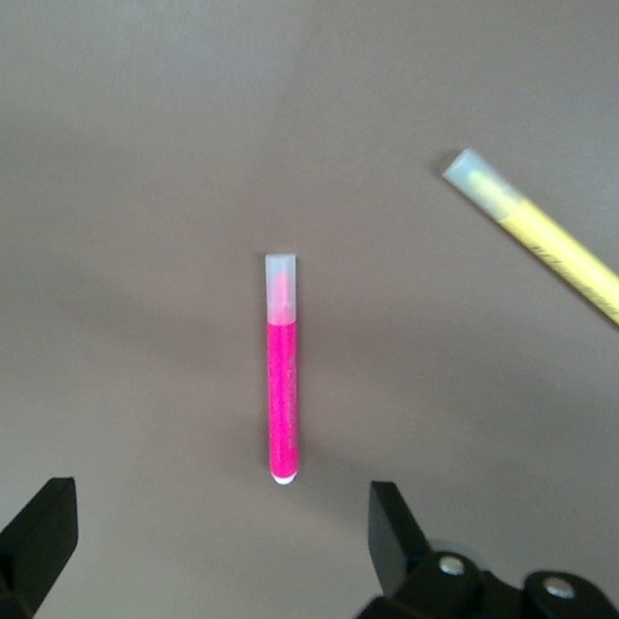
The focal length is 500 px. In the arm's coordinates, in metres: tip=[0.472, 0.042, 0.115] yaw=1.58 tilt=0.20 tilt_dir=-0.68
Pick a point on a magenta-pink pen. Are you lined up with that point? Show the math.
Magenta-pink pen: pixel (281, 334)
Where the gripper would land: (266, 363)
Error right in the picture ≈ 0.010 m
Error up in the picture ≈ 0.020 m
Picture right, in the arm's axes = (cos(yaw), sin(yaw)) = (cos(1.58), sin(1.58)) = (-0.009, 1.000)
Picture up, in the arm's axes = (-sin(yaw), cos(yaw)) = (-1.000, -0.009)
Move = error right * picture right + error up * picture up = 0.010 * (-0.009, 1.000) + 0.020 * (-1.000, -0.009) = (-0.020, 0.010) m
New position = tip + move = (0.472, 0.042) + (-0.020, 0.010) = (0.452, 0.052) m
Distance to move = sqrt((-0.020)^2 + 0.010^2) = 0.022 m
Lined up (within 0.02 m)? 0.022 >= 0.02, so no
